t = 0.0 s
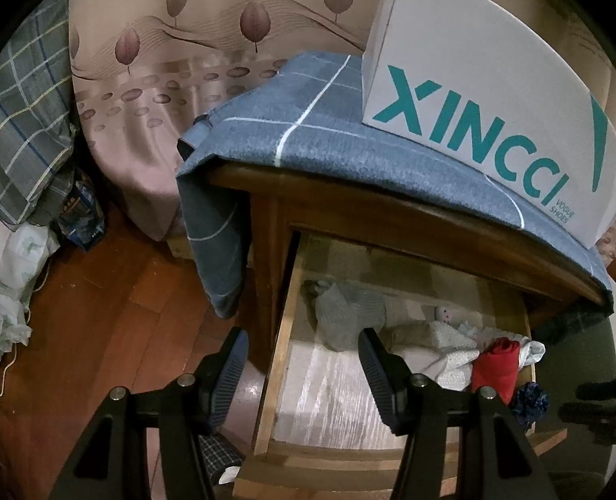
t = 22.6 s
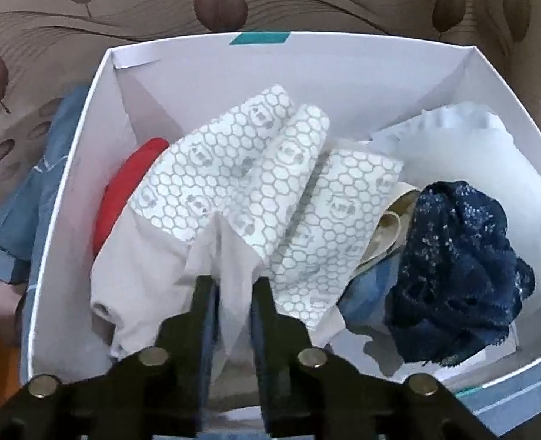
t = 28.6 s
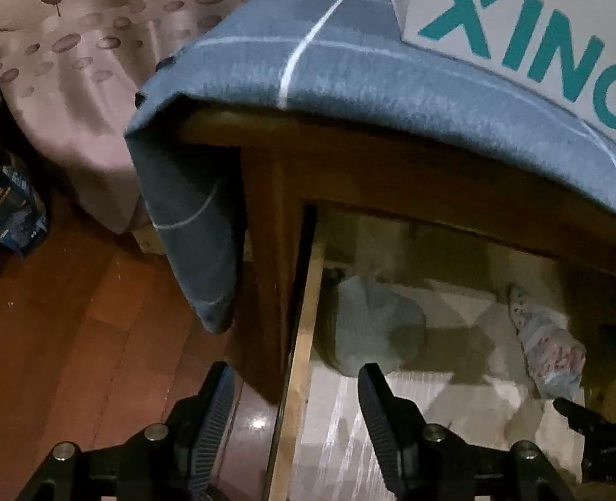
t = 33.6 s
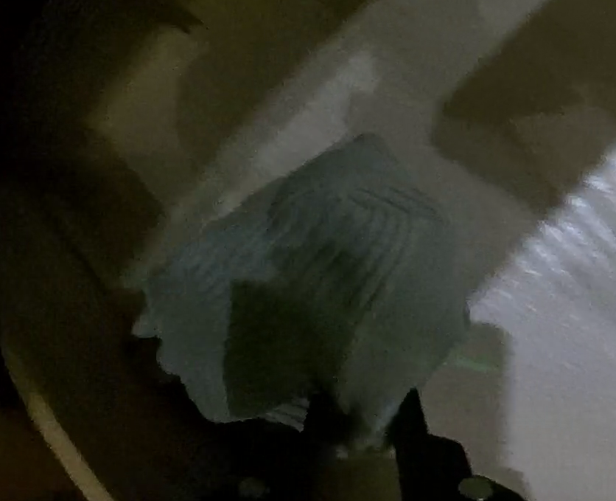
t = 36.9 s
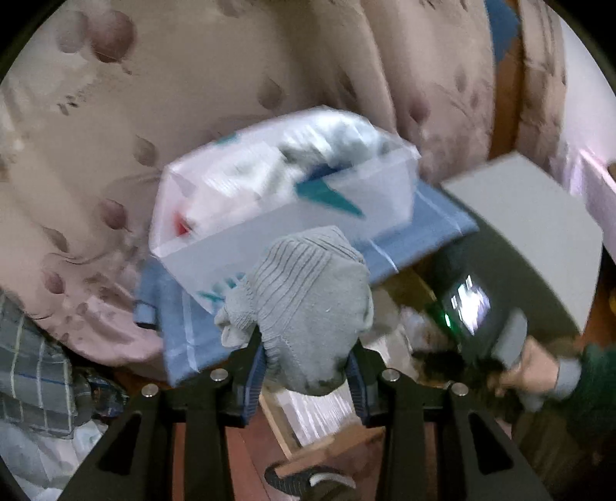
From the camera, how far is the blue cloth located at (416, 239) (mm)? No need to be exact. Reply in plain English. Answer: Approximately 262 mm.
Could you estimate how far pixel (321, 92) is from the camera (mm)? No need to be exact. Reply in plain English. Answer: The camera is 446 mm from pixel (321, 92).
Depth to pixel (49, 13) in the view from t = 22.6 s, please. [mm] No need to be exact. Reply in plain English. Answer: Maybe 288 mm.
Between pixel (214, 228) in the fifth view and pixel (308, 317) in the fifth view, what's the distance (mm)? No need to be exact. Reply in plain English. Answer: Straight line: 125 mm.
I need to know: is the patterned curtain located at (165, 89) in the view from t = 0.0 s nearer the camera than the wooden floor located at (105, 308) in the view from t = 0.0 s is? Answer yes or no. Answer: yes
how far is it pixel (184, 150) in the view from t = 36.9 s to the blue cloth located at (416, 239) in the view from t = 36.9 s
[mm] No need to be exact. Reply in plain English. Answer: About 480 mm.
